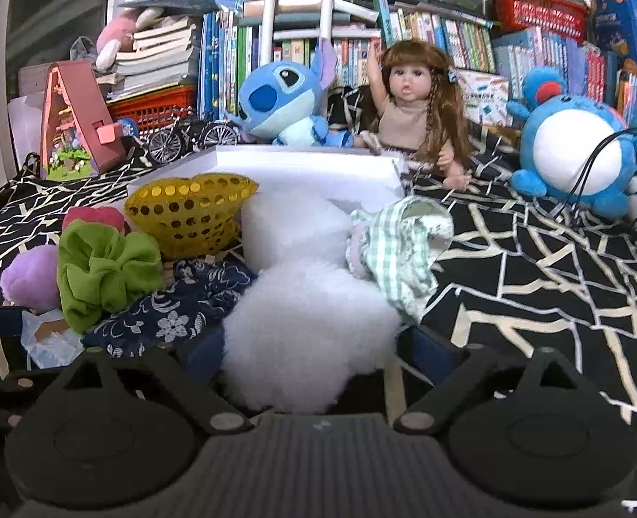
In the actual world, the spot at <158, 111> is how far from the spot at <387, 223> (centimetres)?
60.2
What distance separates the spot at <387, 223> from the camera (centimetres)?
16.1
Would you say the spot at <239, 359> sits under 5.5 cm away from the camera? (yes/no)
no
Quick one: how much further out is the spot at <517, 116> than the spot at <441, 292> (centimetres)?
21.2
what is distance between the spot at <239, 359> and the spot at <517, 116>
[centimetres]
54.6
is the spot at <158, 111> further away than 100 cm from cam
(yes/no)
no
